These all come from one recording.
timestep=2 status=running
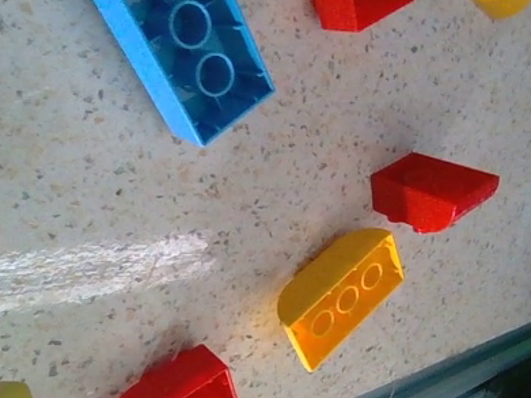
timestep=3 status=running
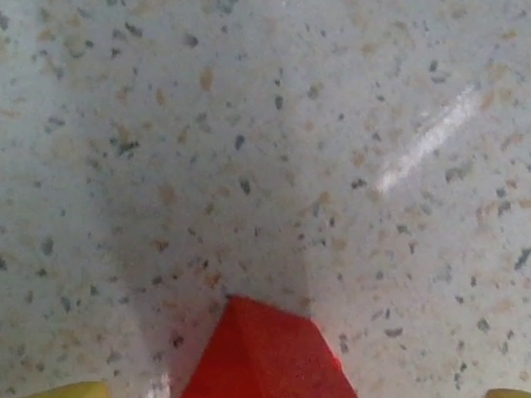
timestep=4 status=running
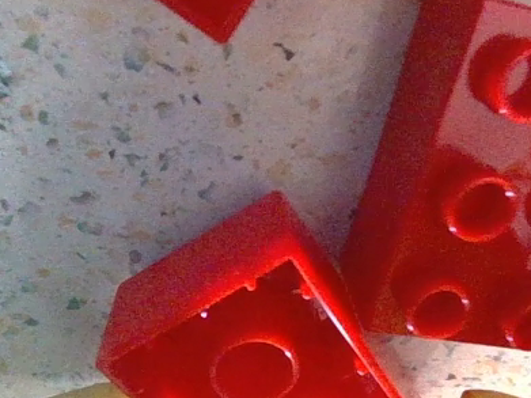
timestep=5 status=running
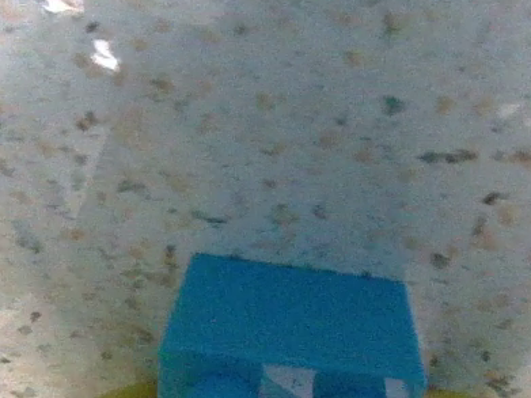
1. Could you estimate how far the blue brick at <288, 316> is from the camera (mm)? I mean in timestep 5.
68 mm
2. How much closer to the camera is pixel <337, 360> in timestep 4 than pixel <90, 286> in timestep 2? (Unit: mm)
102 mm
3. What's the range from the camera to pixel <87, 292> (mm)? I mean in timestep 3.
99 mm
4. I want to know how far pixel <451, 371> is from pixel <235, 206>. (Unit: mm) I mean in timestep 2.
241 mm
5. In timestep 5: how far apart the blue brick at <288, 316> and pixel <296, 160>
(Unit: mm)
20 mm
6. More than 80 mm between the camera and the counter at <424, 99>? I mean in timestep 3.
yep
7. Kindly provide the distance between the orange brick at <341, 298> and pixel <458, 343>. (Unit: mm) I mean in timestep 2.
164 mm
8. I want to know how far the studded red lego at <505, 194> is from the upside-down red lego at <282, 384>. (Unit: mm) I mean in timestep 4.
41 mm
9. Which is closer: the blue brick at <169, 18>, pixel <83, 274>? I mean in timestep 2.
the blue brick at <169, 18>
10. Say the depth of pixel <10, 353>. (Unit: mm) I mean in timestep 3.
99 mm
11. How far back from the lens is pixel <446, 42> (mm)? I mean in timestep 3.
99 mm
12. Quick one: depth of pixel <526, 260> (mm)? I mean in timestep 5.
73 mm
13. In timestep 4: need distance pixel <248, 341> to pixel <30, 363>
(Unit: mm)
49 mm
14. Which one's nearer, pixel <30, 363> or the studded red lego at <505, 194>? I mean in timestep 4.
the studded red lego at <505, 194>
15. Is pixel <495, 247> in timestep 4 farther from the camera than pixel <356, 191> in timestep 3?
nope
